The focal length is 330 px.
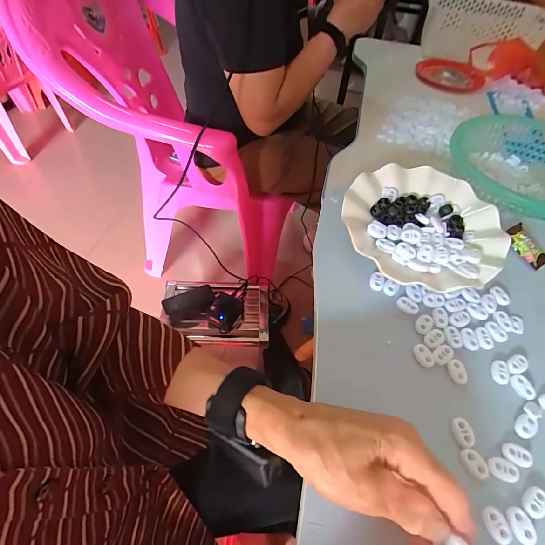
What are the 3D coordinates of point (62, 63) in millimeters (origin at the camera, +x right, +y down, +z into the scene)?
(-461, -460, 727)

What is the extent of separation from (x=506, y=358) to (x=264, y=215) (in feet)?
2.27

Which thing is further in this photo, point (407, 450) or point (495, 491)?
point (495, 491)

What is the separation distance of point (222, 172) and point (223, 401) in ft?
2.27

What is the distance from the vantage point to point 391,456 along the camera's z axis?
7.88 inches

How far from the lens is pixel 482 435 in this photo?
10.74 inches

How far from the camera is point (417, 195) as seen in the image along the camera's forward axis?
41.4 centimetres

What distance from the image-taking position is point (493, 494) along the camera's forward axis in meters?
0.25

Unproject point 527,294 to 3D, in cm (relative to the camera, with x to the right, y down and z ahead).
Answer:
(27.1, 2.4, 35.2)

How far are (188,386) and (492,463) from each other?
246 mm

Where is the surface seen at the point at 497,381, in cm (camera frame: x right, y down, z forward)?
(20.2, 9.8, 29.7)

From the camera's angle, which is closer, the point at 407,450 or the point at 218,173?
the point at 407,450

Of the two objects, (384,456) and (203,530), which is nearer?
(384,456)

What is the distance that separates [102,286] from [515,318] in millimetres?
413

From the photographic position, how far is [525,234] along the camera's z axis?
0.38 meters

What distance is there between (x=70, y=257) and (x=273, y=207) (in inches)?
24.89

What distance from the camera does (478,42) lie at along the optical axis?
2.638 feet

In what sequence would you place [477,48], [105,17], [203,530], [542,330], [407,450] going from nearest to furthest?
[407,450] < [542,330] < [203,530] < [477,48] < [105,17]

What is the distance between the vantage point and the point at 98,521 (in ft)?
0.87

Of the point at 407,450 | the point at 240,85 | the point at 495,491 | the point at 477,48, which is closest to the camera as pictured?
the point at 407,450

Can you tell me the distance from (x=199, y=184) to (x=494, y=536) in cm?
85.6

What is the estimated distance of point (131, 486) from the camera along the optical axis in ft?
0.98

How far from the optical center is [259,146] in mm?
806
